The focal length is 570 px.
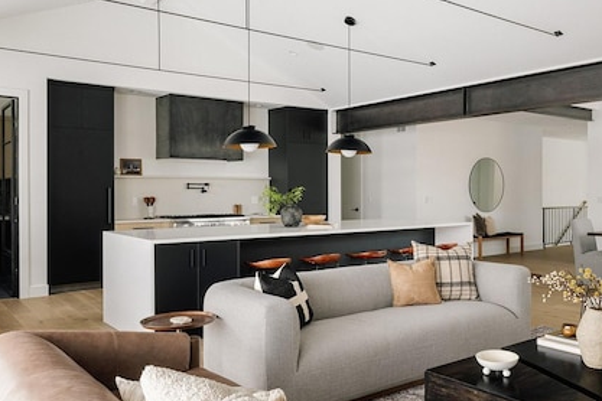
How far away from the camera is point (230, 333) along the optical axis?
126 inches

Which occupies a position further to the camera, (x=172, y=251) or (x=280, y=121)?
(x=280, y=121)

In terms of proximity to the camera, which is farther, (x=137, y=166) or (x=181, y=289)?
(x=137, y=166)

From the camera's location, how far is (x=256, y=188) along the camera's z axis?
9397 millimetres

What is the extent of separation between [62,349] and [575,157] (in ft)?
43.3

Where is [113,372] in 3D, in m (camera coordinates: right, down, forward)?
(-0.72, 0.67, 2.32)

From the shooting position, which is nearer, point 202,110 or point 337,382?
point 337,382

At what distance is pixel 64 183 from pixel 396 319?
5.14 metres

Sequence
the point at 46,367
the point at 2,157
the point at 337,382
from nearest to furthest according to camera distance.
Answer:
the point at 46,367 < the point at 337,382 < the point at 2,157

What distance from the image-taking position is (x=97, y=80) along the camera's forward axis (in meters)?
7.49

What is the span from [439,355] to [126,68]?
19.3 ft

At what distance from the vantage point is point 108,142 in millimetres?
7547

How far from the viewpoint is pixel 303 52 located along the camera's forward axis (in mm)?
7878

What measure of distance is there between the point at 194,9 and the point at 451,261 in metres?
5.19

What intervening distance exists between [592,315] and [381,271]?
1662 millimetres

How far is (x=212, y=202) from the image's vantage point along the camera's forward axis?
8.94m

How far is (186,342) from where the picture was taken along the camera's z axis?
2.57 metres

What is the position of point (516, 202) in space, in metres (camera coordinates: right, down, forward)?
(4.29, 0.05, 10.97)

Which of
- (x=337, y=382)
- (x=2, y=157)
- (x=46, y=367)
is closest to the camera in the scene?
(x=46, y=367)

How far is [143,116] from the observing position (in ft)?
27.5

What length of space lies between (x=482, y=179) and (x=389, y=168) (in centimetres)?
195

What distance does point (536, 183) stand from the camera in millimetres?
11299

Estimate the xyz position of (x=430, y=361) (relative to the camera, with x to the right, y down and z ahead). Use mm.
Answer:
(800, 988, 3454)
